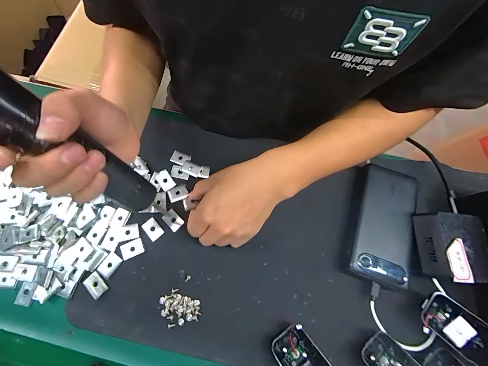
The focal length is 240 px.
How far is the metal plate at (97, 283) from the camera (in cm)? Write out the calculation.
Opposite edges: (87, 276), (102, 294)
Physical size ≈ 2.9 cm
Size in pixels = √((102 − 87)² + (294 − 276)²) = 23 px
Depth = focal length × physical size / size in pixels = 240 × 2.9 / 23 = 30.3 cm
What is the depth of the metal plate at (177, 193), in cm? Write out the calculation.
Opposite edges: (168, 197), (187, 190)
Physical size ≈ 2.9 cm
Size in pixels = √((187 − 168)² + (197 − 190)²) = 20 px
Depth = focal length × physical size / size in pixels = 240 × 2.9 / 20 = 34.8 cm
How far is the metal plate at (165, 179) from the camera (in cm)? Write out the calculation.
Opposite edges: (159, 171), (171, 188)
Physical size ≈ 3.0 cm
Size in pixels = √((171 − 159)² + (188 − 171)²) = 21 px
Depth = focal length × physical size / size in pixels = 240 × 3.0 / 21 = 34.3 cm
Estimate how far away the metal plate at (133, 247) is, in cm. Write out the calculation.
Opposite edges: (121, 254), (143, 245)
Physical size ≈ 3.2 cm
Size in pixels = √((143 − 121)² + (254 − 245)²) = 24 px
Depth = focal length × physical size / size in pixels = 240 × 3.2 / 24 = 32.0 cm
